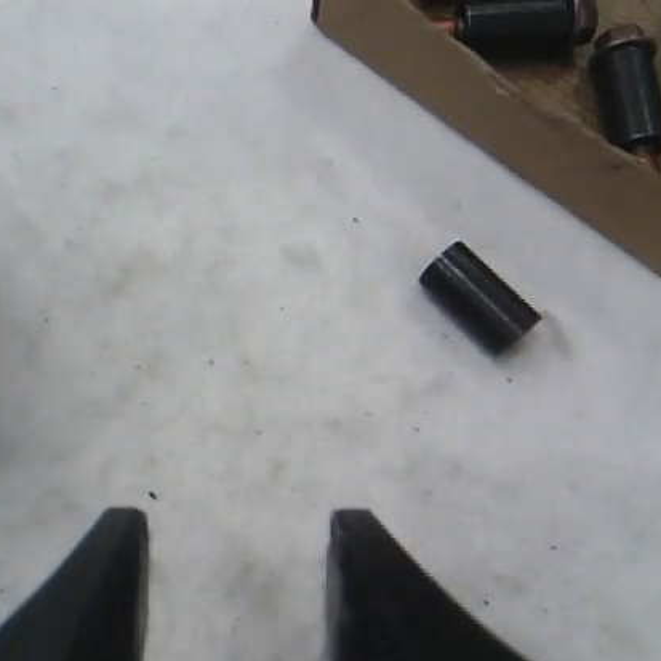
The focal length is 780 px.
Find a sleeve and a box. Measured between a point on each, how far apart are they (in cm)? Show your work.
Sleeve: pixel (480, 298), depth: about 23.1 cm
Box: pixel (496, 120), depth: about 24.4 cm
Gap in the image plane: about 5.7 cm
Depth gap = 24.4 - 23.1 = 1.3 cm
Straight-line distance = sqrt(gap in the image plane^2 + depth gap^2) = sqrt(5.7^2 + 1.3^2) = 5.8 cm
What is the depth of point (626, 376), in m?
0.24
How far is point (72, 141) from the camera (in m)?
0.26
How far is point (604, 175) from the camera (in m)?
0.23
